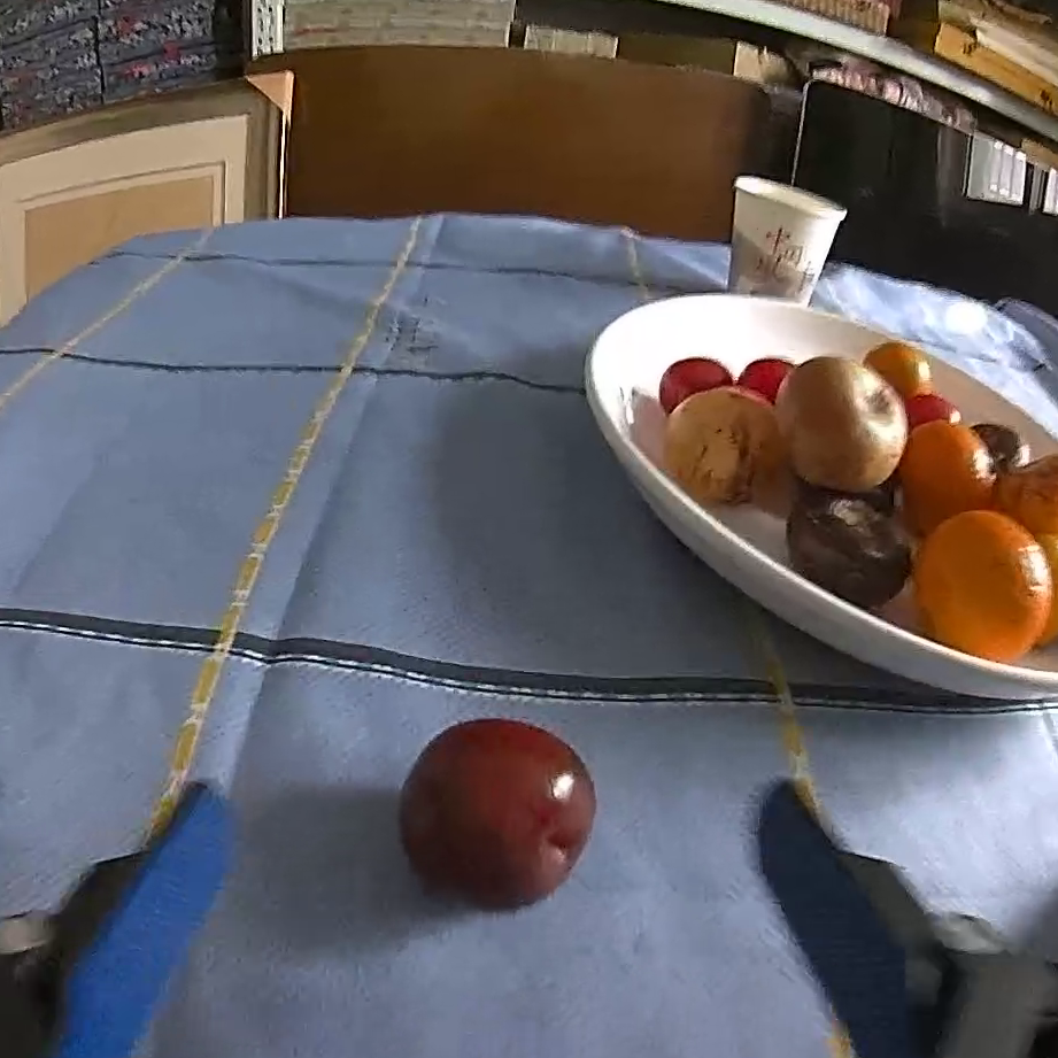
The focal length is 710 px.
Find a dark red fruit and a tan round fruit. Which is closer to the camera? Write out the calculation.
Dark red fruit: at (497, 805), depth ≈ 12.8 cm
Tan round fruit: at (842, 416), depth ≈ 19.1 cm
Compare the depths: 12.8 < 19.1
Closer: dark red fruit
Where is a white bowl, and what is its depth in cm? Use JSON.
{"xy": [733, 329], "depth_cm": 32.0}
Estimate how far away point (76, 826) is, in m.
0.145
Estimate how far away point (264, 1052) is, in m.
0.115
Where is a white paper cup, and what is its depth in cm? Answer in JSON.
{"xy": [785, 230], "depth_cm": 35.4}
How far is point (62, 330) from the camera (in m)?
0.325
